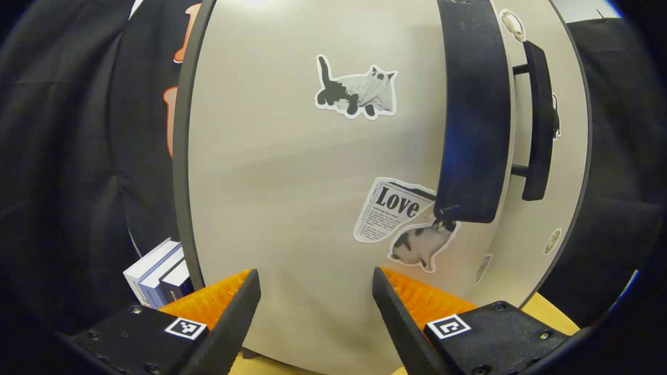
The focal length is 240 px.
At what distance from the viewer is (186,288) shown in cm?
25.4

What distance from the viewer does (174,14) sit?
456 millimetres

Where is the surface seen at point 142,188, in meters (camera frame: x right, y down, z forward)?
(-0.652, 0.027, 0.610)

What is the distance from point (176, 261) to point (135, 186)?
51.8cm

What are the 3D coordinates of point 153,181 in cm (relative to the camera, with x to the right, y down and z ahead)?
(-59.8, -0.2, 61.4)

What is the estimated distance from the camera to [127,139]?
0.545 m

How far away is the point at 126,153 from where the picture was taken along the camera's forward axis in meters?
0.553

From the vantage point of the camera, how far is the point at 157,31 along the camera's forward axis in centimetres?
46.4

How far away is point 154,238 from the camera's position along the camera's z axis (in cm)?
66.9

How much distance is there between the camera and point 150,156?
59.0cm

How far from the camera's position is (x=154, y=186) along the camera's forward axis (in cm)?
62.0

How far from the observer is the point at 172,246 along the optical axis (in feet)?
1.198

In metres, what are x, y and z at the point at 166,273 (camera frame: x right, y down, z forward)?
(-0.253, 0.163, 0.272)
